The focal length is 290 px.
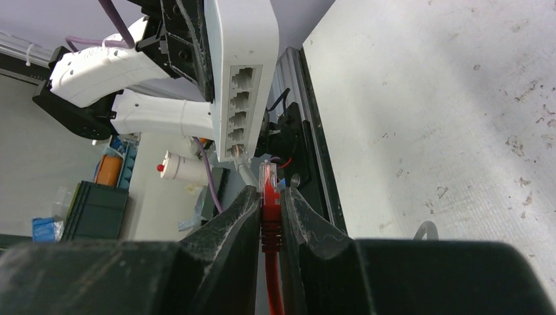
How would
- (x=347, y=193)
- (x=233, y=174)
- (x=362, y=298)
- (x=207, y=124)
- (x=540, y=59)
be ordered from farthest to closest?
(x=233, y=174) > (x=207, y=124) > (x=347, y=193) > (x=540, y=59) > (x=362, y=298)

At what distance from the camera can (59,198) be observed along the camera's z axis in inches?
82.97

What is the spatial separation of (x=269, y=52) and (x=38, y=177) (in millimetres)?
2797

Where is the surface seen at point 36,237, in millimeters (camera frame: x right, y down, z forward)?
(-1618, 541, 1898)

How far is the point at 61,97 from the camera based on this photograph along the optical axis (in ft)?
1.32

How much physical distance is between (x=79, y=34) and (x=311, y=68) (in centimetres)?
53.3

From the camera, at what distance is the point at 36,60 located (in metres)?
0.65

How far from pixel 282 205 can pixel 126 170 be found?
2731 mm

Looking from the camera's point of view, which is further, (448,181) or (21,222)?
(21,222)

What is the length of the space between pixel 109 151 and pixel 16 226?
0.86m

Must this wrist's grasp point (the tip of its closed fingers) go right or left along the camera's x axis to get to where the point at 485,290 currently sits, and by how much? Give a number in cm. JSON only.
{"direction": "right", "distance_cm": 2.5}

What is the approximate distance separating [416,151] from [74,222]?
2.35 meters

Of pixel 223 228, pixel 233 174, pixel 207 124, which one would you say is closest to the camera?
pixel 223 228

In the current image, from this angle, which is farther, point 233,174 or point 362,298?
point 233,174

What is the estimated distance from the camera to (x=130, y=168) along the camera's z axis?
254.0 cm

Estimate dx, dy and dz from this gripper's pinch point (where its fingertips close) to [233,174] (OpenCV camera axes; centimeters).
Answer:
(-11.5, 3.2, 65.2)

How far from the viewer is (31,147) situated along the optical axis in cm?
227.9

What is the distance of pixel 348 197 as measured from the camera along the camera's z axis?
427 millimetres

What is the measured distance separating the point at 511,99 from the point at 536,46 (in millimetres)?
53

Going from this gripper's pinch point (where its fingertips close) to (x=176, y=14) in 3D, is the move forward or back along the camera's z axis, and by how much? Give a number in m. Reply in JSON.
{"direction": "forward", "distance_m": 0.044}

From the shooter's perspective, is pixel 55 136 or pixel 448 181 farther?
pixel 55 136

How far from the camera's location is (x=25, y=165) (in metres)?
2.19

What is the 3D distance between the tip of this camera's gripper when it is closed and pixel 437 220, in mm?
242

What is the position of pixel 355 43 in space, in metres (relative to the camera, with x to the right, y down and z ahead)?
(0.143, -0.203, 0.507)

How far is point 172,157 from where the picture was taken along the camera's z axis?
902 millimetres

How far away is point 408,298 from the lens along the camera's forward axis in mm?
29

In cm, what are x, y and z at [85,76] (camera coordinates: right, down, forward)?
(-25.1, -10.6, 37.1)
